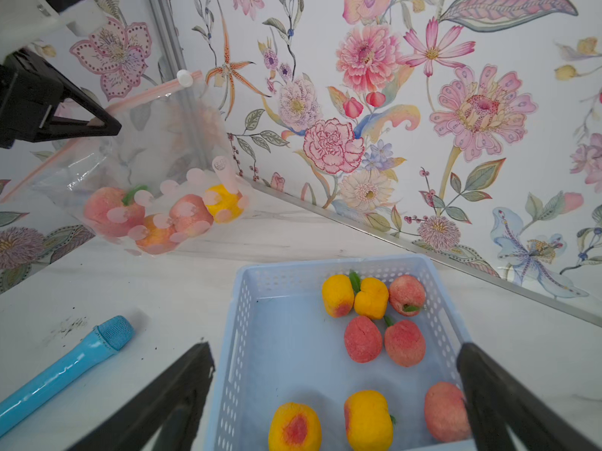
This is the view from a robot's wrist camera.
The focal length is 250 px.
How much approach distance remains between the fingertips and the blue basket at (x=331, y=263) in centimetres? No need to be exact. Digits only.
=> 30
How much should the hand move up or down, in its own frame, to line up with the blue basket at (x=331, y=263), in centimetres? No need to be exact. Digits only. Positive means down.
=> 18
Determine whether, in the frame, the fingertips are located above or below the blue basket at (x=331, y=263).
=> below
